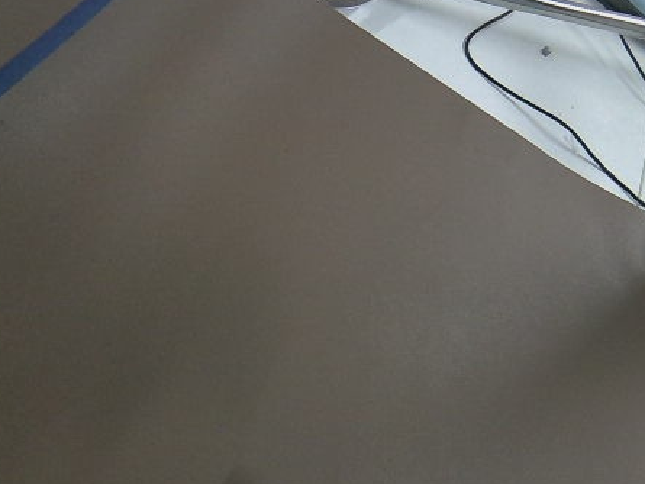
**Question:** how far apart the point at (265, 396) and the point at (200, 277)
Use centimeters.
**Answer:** 5.9 centimeters

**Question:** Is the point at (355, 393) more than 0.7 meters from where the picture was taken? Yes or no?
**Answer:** no

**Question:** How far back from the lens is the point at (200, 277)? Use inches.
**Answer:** 11.5 inches

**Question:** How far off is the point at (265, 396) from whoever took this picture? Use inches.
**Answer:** 11.0 inches

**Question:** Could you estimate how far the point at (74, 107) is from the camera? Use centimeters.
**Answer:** 31.0 centimeters

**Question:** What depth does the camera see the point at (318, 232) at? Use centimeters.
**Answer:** 32.8 centimeters

